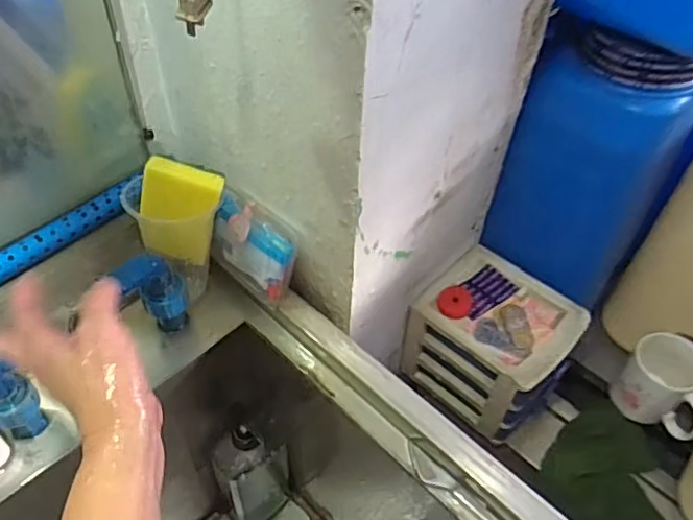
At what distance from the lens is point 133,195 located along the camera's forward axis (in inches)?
22.44

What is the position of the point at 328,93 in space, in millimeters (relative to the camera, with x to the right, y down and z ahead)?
(-14, -119, 440)

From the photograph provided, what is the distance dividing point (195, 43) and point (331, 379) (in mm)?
330

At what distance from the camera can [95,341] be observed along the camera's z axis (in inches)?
13.47

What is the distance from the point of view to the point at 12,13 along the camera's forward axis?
4.434ft

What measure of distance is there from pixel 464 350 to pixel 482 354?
0.023m

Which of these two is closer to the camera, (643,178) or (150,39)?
(150,39)

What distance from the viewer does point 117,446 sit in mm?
329

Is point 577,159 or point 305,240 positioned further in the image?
point 577,159

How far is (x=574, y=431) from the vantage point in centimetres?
76.7

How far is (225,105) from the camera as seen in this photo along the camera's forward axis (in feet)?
1.809

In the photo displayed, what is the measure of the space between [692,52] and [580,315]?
0.309m

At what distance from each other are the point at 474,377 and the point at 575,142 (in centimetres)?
28.7

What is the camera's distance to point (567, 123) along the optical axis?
65.5 centimetres

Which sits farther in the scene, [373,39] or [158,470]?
[373,39]

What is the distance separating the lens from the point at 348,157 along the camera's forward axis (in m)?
0.465

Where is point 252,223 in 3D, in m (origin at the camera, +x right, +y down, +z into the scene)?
(-0.092, -0.034, 0.586)

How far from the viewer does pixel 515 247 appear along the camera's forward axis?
0.788 meters

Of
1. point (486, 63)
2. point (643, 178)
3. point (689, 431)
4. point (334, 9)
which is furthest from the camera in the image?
point (689, 431)

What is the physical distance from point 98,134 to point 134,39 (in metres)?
0.099

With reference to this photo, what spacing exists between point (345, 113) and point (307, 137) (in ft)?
0.201

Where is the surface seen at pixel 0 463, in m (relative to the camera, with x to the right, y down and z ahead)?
(-0.308, 0.181, 0.515)

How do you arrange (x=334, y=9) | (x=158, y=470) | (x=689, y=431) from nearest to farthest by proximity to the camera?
1. (x=158, y=470)
2. (x=334, y=9)
3. (x=689, y=431)
